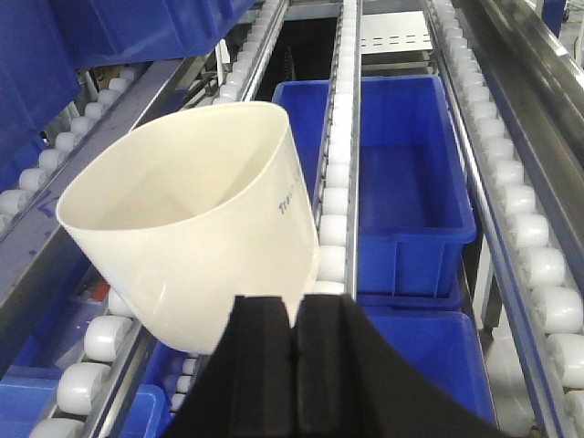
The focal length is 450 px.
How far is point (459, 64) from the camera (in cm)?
55.8
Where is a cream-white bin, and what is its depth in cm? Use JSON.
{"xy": [161, 233], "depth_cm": 21.7}
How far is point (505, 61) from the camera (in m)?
0.571
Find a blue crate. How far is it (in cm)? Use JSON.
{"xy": [106, 32], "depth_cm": 57.0}
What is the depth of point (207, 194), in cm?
35.0
